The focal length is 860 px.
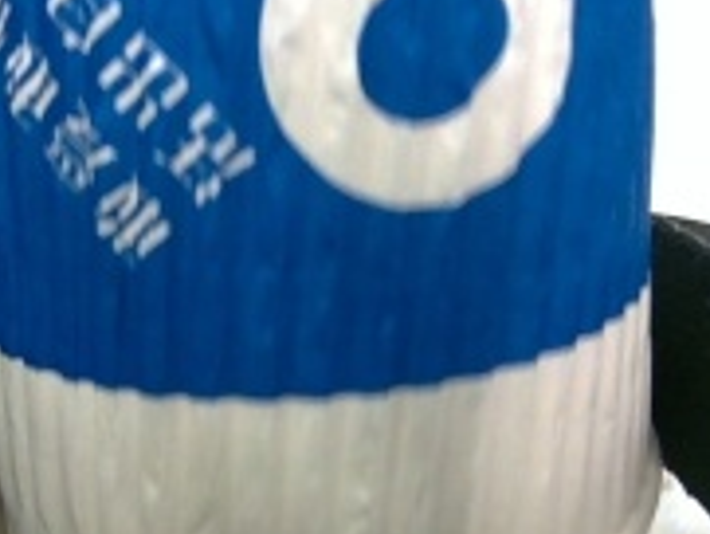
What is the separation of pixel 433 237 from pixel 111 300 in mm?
27

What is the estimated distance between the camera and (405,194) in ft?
0.224

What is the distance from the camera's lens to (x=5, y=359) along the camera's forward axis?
0.077 metres

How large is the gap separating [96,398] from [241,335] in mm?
15

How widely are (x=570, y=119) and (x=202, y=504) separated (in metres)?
0.045

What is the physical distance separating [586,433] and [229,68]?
0.048m

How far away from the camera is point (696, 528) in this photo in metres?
0.276

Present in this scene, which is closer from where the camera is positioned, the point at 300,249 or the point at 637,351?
the point at 300,249

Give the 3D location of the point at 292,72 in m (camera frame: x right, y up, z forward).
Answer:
(-0.005, 0.014, 0.064)

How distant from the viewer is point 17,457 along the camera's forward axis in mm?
80

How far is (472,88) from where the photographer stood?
0.068 meters

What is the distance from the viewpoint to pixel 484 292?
7.3cm

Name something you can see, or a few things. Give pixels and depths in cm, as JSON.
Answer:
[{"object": "blue-and-white paper cup", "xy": [288, 237], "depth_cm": 6.7}]

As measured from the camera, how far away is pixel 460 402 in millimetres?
74

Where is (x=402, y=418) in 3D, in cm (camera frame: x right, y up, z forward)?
(0.4, -1.3, 7.3)

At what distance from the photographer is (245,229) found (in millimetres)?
67
